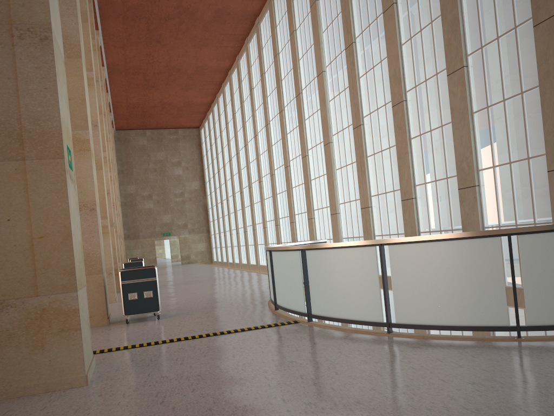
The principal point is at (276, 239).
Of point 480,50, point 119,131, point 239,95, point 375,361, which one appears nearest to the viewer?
point 375,361

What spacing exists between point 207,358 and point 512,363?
15.8ft

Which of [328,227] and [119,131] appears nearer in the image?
[328,227]

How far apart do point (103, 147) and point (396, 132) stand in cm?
1644

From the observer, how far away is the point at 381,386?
5.97 m

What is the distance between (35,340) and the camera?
23.7 feet

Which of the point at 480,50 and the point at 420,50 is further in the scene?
the point at 420,50

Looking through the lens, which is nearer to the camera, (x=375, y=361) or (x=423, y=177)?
(x=375, y=361)

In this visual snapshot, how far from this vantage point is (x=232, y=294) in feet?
60.7

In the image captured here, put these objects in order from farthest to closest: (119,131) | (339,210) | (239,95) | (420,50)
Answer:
(119,131), (239,95), (339,210), (420,50)

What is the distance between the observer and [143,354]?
924cm

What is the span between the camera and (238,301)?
16234 millimetres

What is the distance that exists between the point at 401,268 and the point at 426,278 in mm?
489

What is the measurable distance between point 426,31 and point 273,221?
2012cm

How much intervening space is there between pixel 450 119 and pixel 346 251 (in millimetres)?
7857

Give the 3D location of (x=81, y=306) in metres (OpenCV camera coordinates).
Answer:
(-3.16, 1.09, 7.76)

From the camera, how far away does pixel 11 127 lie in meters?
7.23

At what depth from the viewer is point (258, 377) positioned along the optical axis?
22.6 feet

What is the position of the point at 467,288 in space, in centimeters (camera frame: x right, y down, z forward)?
(316, 81, 793)

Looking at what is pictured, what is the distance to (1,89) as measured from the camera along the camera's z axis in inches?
284

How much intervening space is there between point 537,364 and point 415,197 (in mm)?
11407

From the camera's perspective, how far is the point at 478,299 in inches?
309

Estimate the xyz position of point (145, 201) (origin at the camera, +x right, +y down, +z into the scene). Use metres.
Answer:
(-16.48, -4.71, 59.91)
